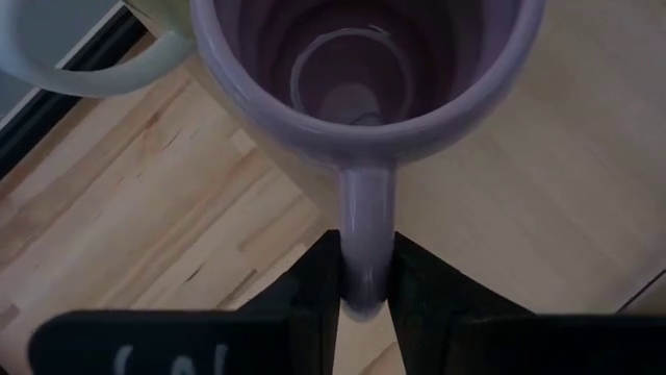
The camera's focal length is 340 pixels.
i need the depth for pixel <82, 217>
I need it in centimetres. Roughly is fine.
33cm, roughly.
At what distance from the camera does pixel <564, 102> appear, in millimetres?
175mm, roughly.
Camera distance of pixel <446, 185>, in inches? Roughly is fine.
About 7in from the camera.
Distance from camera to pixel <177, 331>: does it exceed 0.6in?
Yes.
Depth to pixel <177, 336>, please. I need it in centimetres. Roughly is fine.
I'd estimate 3cm.
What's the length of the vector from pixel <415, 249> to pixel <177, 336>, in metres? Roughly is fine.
My estimate is 0.07m.
